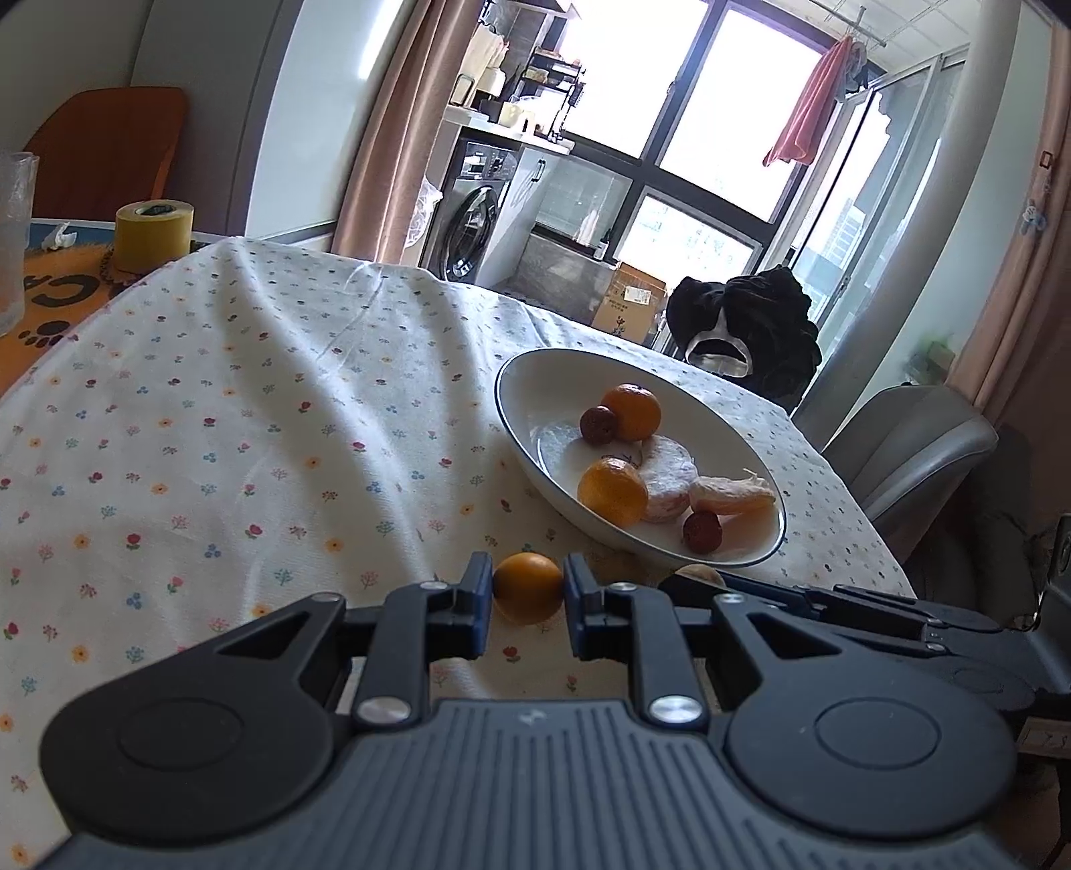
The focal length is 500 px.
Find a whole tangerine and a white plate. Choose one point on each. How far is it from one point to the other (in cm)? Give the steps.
Whole tangerine: pixel (637, 409), depth ≈ 34.5 cm
White plate: pixel (544, 388), depth ≈ 34.3 cm
Offset across the image ≈ 6.7 cm
Depth offset = 34.5 - 34.3 = 0.2 cm
Straight-line distance = sqrt(offset across the image^2 + depth offset^2) = sqrt(6.7^2 + 0.2^2) = 6.7 cm
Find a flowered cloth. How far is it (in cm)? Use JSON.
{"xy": [266, 427], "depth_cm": 24.3}
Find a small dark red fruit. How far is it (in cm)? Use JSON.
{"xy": [600, 421], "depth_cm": 33.0}
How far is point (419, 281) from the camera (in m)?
0.475
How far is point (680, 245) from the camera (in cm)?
266.0
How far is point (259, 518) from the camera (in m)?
0.197
